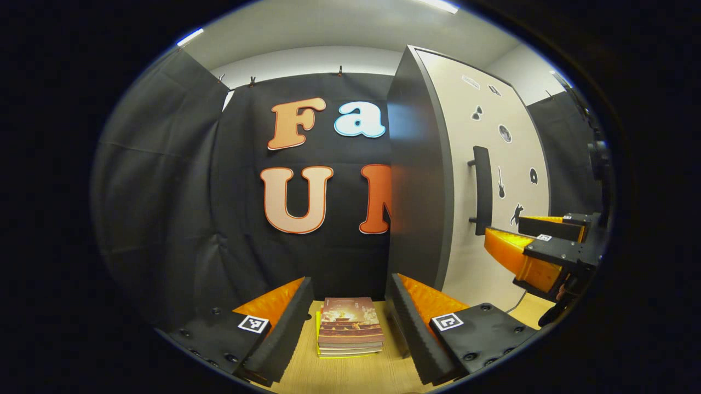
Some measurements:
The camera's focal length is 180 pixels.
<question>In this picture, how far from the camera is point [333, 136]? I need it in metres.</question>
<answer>0.697 m.</answer>
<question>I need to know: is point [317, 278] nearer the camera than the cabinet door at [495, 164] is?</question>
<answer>Nope.</answer>
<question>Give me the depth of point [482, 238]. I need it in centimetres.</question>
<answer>22.3 cm.</answer>
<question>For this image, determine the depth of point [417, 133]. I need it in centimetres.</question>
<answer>32.1 cm.</answer>
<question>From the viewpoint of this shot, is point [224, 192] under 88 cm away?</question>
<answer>Yep.</answer>
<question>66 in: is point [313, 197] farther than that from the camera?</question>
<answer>Nope.</answer>
